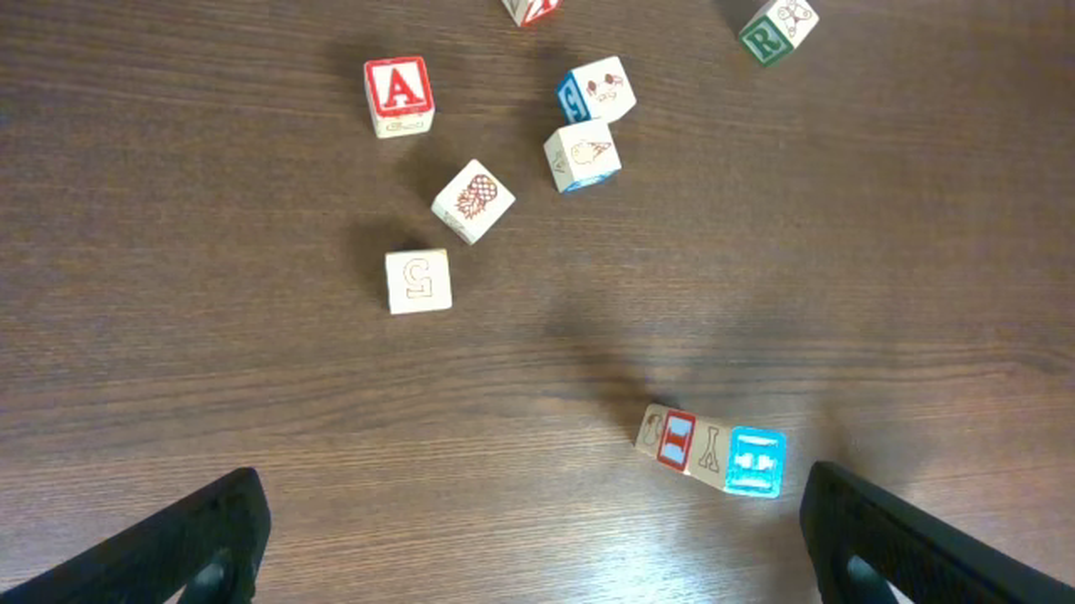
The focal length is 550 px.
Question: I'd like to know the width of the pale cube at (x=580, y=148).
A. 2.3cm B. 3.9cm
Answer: B

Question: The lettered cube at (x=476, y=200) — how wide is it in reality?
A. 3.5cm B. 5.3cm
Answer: A

